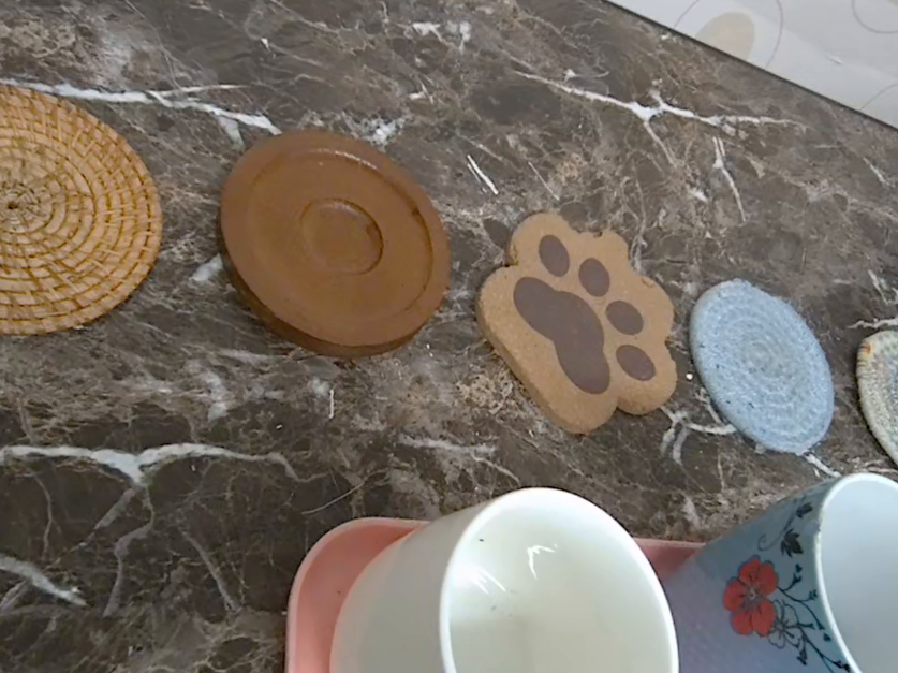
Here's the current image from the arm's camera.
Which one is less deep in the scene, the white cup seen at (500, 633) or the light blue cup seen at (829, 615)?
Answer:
The light blue cup.
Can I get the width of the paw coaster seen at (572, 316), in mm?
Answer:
Around 112 mm.
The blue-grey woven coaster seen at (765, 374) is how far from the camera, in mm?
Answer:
Around 427 mm.
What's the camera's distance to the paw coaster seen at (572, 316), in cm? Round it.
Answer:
Around 38 cm.
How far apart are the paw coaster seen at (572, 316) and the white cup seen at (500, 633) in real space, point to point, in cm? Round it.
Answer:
Around 16 cm.
